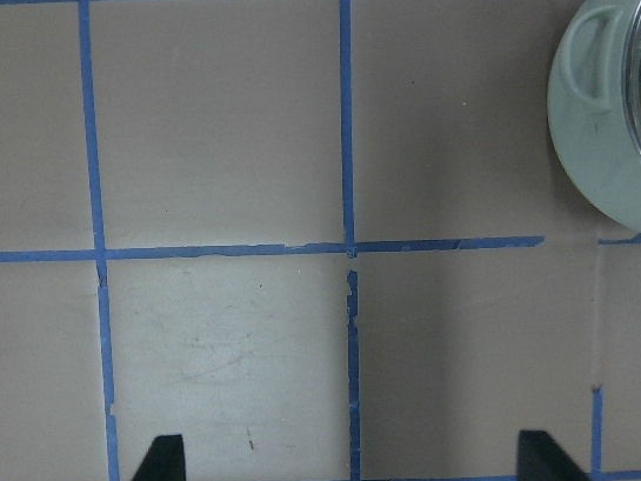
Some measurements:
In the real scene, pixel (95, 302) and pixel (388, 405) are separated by 30.4 centimeters, point to point.
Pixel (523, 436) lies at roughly 14.3 centimeters from the camera.
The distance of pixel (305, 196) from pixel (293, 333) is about 13.3 centimeters.
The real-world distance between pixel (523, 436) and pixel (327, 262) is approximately 38.6 centimeters.
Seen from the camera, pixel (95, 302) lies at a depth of 52.2 centimeters.
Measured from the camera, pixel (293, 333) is 53.0 centimeters away.
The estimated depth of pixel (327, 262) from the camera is 52.5 centimeters.
